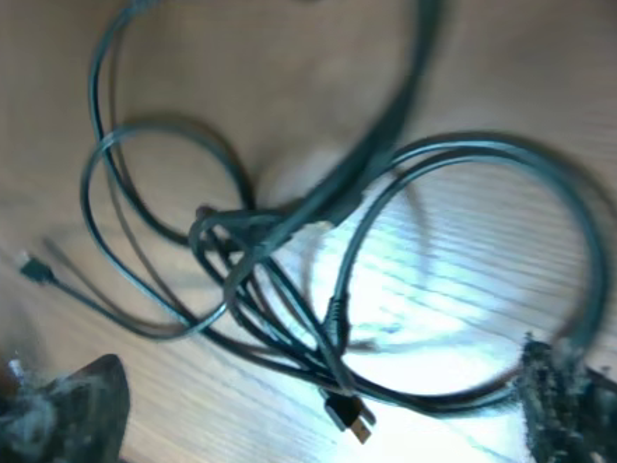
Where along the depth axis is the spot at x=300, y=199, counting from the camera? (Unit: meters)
0.260 m
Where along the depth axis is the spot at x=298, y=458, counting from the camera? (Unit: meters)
0.299 m
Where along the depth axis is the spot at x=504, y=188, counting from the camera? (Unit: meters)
0.215 m
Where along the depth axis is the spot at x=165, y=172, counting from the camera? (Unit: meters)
0.294 m
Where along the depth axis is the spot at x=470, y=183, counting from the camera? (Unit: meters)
0.221 m
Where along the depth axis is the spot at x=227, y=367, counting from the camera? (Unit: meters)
0.307 m
